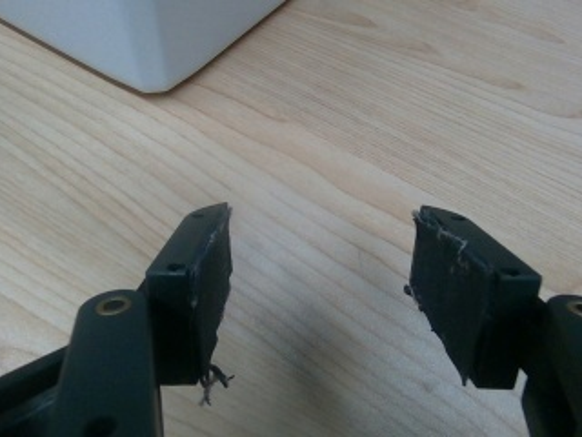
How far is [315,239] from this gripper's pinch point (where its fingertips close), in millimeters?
32

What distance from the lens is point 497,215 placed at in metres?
0.16

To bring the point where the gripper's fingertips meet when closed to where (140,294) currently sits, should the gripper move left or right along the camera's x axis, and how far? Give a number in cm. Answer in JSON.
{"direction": "left", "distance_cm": 3.3}

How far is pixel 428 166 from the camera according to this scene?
0.559 ft

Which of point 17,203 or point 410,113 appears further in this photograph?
point 410,113

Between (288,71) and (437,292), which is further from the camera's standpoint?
(288,71)

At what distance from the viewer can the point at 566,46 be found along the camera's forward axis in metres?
0.23

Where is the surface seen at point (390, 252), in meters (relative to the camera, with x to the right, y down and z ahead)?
(0.036, 0.012, 0.146)

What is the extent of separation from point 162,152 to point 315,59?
0.307ft

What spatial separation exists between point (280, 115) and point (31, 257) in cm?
11.1

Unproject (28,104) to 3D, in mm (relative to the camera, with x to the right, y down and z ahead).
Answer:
(-111, -48, 164)

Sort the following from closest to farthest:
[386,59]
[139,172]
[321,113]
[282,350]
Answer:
1. [282,350]
2. [139,172]
3. [321,113]
4. [386,59]

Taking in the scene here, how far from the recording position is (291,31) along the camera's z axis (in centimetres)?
21.0

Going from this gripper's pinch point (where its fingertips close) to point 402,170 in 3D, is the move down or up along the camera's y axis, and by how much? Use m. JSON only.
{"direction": "up", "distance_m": 0.027}

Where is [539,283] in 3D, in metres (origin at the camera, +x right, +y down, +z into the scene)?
(0.042, 0.011, 0.068)

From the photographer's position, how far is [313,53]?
0.664 ft

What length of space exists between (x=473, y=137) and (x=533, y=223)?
47mm

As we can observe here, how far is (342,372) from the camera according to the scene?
0.398 feet

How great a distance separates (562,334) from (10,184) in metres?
0.17

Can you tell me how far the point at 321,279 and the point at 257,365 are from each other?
3.6 cm

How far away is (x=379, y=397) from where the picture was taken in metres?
0.12

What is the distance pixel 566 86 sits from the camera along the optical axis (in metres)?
0.21

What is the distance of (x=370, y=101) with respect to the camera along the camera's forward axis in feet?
0.62

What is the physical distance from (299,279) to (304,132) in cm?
6.9

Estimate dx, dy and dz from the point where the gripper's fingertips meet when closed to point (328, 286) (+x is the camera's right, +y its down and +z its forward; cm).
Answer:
(0.6, 1.7, 2.3)

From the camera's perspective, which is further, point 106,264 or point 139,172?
point 139,172

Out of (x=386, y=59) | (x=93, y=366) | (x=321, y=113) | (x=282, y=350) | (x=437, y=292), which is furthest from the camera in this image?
(x=386, y=59)
